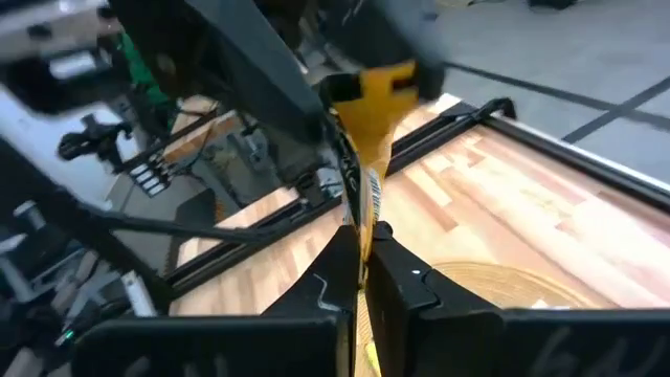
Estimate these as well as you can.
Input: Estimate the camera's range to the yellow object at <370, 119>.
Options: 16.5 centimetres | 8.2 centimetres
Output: 8.2 centimetres
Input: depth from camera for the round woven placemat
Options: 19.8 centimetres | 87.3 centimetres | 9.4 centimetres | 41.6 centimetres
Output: 41.6 centimetres
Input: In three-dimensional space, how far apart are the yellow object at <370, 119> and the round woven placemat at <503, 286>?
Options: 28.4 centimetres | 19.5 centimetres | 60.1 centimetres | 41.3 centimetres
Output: 41.3 centimetres
